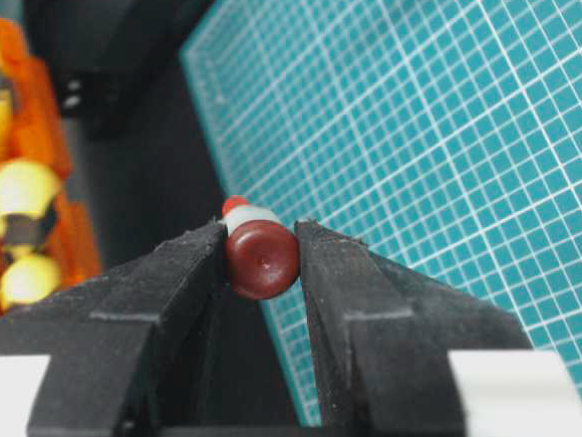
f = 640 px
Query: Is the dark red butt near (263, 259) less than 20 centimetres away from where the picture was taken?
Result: yes
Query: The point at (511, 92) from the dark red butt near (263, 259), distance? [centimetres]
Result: 19.7 centimetres
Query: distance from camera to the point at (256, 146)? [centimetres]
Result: 45.5 centimetres
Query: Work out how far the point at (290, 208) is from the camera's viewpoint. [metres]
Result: 0.432 metres
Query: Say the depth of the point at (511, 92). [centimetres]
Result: 30.1 centimetres
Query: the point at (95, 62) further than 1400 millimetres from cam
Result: no
